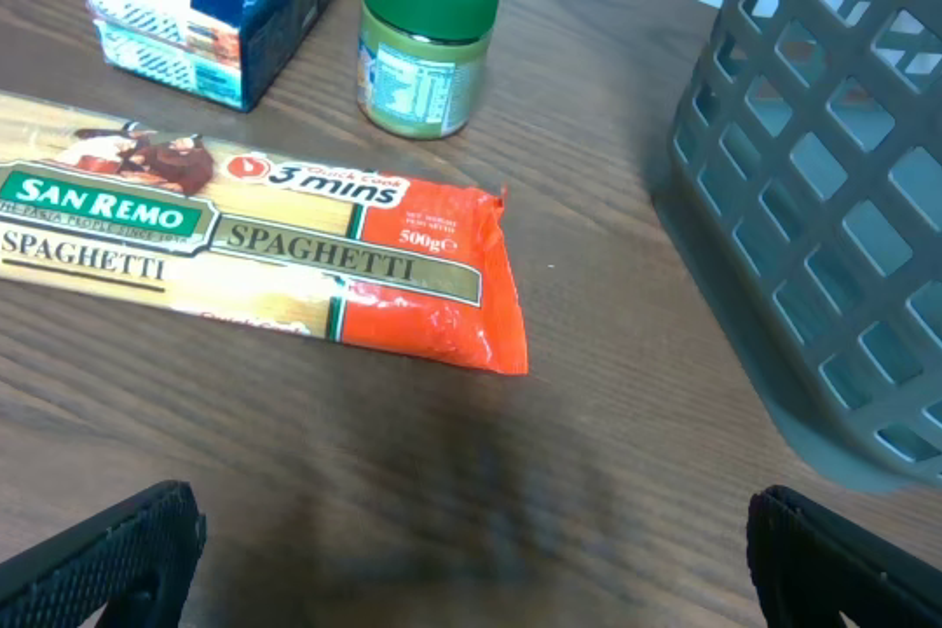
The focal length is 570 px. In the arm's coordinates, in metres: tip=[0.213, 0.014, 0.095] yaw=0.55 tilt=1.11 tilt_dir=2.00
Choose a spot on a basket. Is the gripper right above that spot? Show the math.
Basket: pixel (850, 133)
Spot straight below the gripper: (391, 614)
Error right in the image ≈ 0.137 m
Error up in the image ≈ 0.143 m
Image right, in the arm's axes = (cos(yaw), sin(yaw)) = (cos(0.55), sin(0.55)) = (0.853, 0.523)
Image up, in the arm's axes = (-sin(yaw), cos(yaw)) = (-0.523, 0.853)
Move = error right × image right + error up × image up = 0.137 × (0.853, 0.523) + 0.143 × (-0.523, 0.853) = (0.042, 0.194) m
Target = tip + move = (0.213, 0.014) + (0.042, 0.194) = (0.255, 0.208) m
Length of the move = √(0.042² + 0.194²) = 0.198 m
Lined up (within 0.02 m)? 0.198 ≥ 0.02, so no
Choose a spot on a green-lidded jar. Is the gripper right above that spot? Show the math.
Green-lidded jar: pixel (424, 35)
Spot straight below the gripper: (391, 614)
Error right in the image ≈ -0.014 m (measured parallel to the ground, though from here the point appears right of the landing spot)
Error up in the image ≈ 0.230 m
Image right, in the arm's axes = (cos(yaw), sin(yaw)) = (cos(0.55), sin(0.55)) = (0.853, 0.523)
Image up, in the arm's axes = (-sin(yaw), cos(yaw)) = (-0.523, 0.853)
Move = error right × image right + error up × image up = -0.014 × (0.853, 0.523) + 0.230 × (-0.523, 0.853) = (-0.132, 0.189) m
Target = tip + move = (0.213, 0.014) + (-0.132, 0.189) = (0.081, 0.203) m
Length of the move = √((-0.132)² + 0.189²) = 0.231 m
Lined up (within 0.02 m)? 0.231 ≥ 0.02, so no
